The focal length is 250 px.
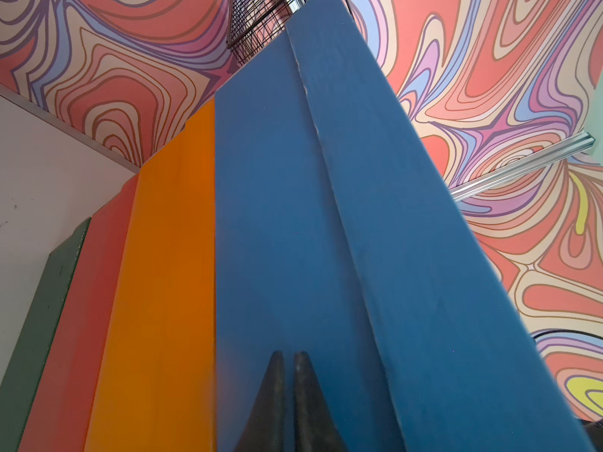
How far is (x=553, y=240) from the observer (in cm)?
67.6

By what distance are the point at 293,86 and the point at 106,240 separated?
234 millimetres

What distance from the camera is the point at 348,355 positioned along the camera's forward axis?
0.296 feet

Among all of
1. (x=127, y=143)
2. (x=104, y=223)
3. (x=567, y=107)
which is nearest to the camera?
(x=104, y=223)

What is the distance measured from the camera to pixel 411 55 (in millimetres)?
500

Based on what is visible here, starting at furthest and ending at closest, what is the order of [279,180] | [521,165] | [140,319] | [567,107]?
[521,165]
[567,107]
[140,319]
[279,180]

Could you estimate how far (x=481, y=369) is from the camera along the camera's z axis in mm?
72

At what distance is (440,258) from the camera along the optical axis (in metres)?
0.086

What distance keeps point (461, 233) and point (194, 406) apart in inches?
5.21

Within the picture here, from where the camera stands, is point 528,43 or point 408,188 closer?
point 408,188

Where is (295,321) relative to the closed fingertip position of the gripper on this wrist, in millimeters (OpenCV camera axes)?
(3, -12, 10)

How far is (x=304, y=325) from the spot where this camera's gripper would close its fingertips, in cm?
1.5

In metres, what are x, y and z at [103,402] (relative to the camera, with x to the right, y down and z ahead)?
(-0.128, 0.106, 0.156)

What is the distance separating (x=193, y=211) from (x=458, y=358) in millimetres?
164

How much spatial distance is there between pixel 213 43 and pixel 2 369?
50.6 centimetres

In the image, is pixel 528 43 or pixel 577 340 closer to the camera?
pixel 528 43

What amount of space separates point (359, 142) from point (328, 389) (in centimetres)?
9.6

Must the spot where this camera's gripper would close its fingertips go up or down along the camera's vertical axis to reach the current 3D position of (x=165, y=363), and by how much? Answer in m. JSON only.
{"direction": "down", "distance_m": 0.023}

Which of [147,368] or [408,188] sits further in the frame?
[147,368]

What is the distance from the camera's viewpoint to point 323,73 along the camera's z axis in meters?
0.149

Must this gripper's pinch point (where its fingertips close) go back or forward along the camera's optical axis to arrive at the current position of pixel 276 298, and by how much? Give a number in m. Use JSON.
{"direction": "forward", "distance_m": 0.018}

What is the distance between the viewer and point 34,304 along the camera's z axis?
1.002 ft

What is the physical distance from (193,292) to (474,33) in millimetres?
640

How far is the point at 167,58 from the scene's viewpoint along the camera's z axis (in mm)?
415

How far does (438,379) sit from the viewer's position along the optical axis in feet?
0.248

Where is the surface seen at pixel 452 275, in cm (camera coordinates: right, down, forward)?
(4.7, 1.5, 8.3)

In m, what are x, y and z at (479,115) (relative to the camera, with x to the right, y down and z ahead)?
(0.432, -0.252, 0.638)
